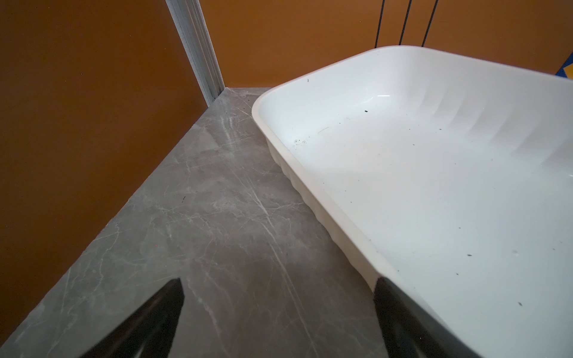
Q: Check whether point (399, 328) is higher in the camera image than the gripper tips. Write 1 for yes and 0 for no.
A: 0.
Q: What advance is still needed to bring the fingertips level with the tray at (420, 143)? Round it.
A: 17 centimeters from the fingertips.
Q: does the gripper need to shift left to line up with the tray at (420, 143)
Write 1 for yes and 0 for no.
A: 0
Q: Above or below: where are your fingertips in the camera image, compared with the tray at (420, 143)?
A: In the camera image, the fingertips are below the tray at (420, 143).
